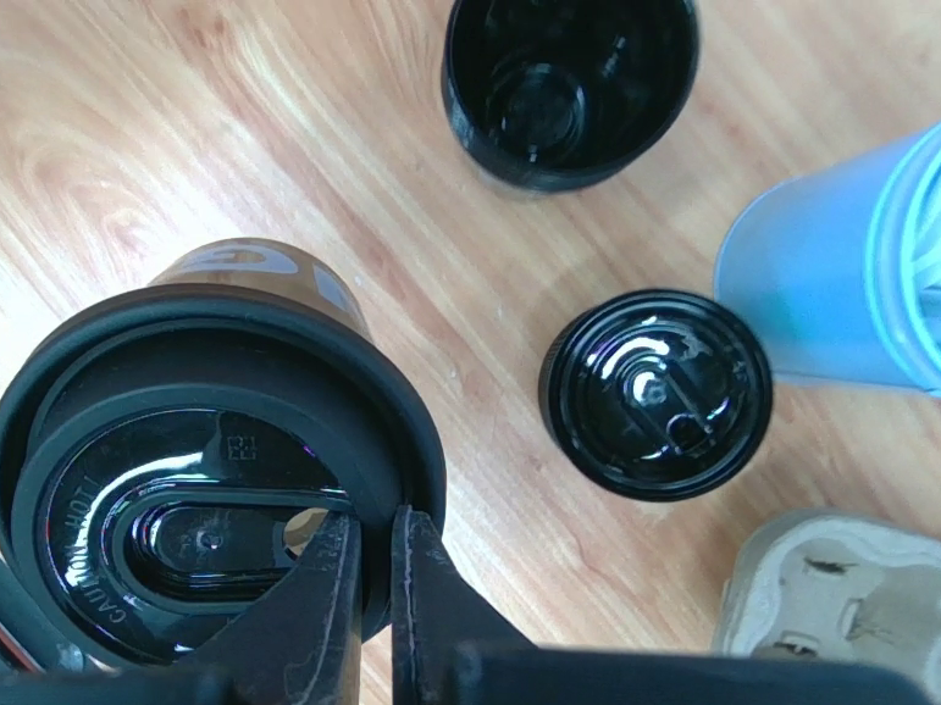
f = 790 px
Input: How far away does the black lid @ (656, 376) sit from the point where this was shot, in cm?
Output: 33.9
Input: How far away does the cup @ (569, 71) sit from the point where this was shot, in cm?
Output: 35.4
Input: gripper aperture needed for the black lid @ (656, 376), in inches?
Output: 3.6
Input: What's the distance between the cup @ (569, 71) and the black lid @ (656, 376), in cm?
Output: 14.4
